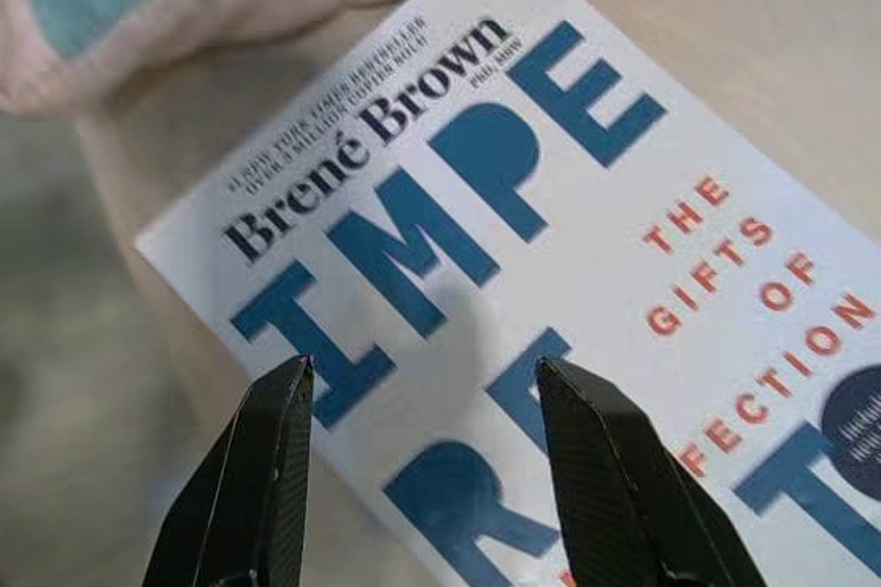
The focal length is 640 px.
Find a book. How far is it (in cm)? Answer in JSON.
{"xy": [494, 195], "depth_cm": 17.3}
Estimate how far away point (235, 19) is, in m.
0.166
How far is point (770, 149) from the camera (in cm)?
17.5
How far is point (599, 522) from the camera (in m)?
0.081
